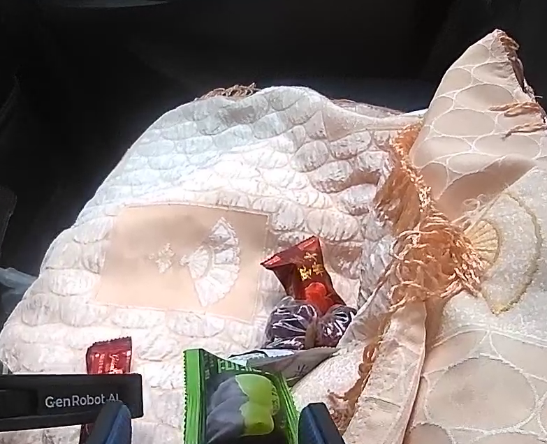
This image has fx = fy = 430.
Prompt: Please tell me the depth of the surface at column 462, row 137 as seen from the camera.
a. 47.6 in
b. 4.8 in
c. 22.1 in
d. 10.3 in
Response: d

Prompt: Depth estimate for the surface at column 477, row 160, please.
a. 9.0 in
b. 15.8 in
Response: a

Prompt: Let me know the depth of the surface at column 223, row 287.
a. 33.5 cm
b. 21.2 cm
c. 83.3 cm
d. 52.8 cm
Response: a

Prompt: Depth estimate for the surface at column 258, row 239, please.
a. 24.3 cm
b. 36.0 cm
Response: b

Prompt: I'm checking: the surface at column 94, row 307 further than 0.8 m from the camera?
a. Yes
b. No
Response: b

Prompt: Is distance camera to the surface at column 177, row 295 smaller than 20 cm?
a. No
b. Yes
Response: a

